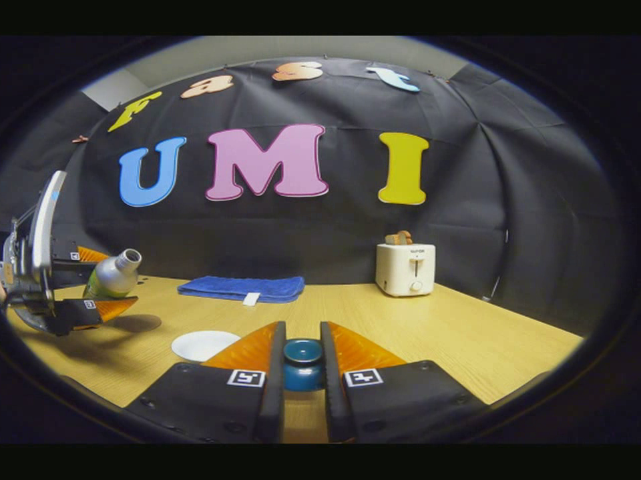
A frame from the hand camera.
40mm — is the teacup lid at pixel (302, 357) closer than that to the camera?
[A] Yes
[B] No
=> [B]
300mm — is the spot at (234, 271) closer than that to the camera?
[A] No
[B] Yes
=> [A]
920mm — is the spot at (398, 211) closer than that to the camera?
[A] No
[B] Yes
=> [B]
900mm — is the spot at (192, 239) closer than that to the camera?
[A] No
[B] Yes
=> [B]
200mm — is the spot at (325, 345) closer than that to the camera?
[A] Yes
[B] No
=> [A]
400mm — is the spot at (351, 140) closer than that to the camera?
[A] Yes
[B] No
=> [B]
